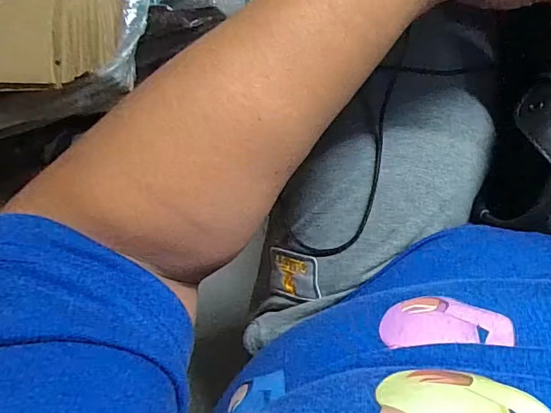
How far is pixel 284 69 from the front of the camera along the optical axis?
0.169 meters

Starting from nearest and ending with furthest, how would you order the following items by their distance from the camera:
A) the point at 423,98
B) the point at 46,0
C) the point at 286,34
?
the point at 286,34 < the point at 423,98 < the point at 46,0

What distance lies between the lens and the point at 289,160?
19.2 cm

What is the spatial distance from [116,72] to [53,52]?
39 mm

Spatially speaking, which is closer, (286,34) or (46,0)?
(286,34)

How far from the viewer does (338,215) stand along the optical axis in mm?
278

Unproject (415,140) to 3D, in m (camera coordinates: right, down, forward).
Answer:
(0.086, -0.041, 0.259)

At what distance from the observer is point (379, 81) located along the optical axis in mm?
252

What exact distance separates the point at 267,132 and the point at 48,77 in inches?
7.71

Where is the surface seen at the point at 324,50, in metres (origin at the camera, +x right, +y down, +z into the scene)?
(0.020, -0.063, 0.170)

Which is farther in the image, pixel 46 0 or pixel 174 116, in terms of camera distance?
pixel 46 0

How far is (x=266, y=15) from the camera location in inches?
6.71

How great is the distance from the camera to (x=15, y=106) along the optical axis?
332 mm

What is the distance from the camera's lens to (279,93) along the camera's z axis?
0.171 metres

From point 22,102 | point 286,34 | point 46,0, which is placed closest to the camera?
point 286,34

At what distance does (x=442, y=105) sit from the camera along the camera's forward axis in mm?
257

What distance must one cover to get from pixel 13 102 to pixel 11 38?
48 millimetres

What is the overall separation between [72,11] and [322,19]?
0.682ft

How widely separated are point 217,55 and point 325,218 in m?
0.141

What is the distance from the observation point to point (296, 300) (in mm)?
299

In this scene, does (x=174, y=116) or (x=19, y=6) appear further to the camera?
(x=19, y=6)

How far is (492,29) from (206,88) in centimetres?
20.4

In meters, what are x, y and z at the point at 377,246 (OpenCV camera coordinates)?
(0.064, 0.025, 0.272)
